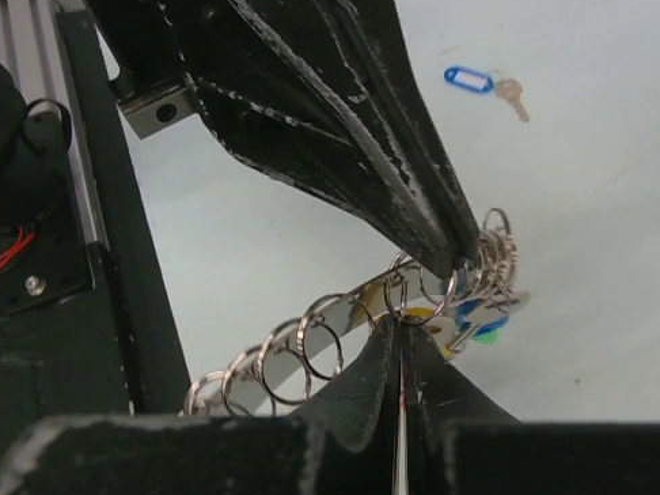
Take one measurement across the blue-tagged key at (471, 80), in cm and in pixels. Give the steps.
True size ≈ 5.0 cm
Edge pixels: (444, 72), (494, 87)
Size in the image = sqrt((494 - 444)^2 + (87 - 72)^2) = 52 px
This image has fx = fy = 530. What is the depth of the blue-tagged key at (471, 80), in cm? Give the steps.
Depth = focal length * true size / size in the image = 530 * 5.0 / 52 = 51.0 cm
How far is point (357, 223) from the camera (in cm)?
43.4
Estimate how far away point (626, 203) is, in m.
0.437
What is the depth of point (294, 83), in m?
0.124
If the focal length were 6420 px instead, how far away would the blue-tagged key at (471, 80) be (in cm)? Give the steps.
Depth = focal length * true size / size in the image = 6420 * 5.0 / 52 = 617.3 cm
